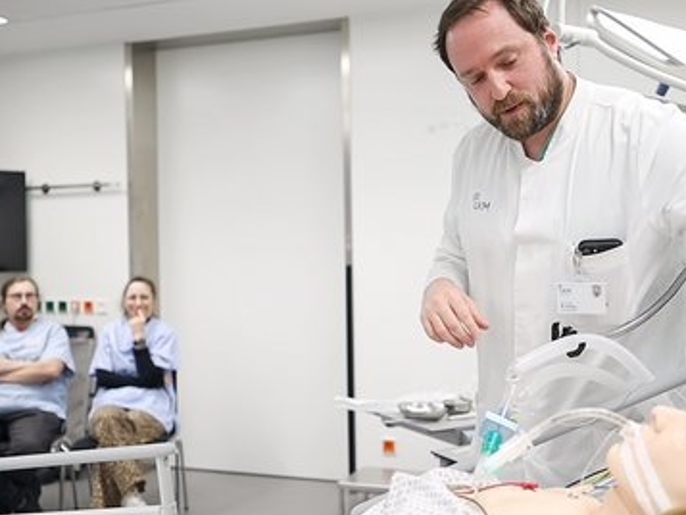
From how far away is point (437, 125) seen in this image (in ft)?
13.1

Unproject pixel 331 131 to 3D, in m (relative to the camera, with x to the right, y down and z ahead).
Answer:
(-0.06, -0.68, 4.39)

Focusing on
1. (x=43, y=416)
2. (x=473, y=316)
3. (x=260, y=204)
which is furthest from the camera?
(x=260, y=204)

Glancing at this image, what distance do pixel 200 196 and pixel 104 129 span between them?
2.15ft

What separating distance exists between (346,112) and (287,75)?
1.74ft

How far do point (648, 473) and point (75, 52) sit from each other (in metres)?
4.39

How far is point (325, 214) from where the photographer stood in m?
4.42

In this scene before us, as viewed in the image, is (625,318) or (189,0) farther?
(189,0)

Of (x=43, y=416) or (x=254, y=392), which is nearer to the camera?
(x=43, y=416)

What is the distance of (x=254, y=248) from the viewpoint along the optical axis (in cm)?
457

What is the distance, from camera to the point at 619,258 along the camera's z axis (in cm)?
146

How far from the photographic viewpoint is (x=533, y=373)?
1.43 m

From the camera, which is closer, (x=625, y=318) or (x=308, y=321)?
(x=625, y=318)

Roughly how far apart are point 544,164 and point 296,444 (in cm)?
324

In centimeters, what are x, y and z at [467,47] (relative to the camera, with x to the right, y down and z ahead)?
(22, -38, 146)

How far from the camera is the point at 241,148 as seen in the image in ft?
15.0

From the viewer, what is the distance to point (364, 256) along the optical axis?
4.12 metres

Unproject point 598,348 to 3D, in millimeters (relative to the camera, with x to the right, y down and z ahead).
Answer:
(435, 155, 1391)

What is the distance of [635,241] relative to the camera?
149 cm

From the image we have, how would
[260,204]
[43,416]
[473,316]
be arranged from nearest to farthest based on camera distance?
1. [473,316]
2. [43,416]
3. [260,204]

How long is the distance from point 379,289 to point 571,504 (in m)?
2.93

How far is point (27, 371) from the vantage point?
12.6 ft

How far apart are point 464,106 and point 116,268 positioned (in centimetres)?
213
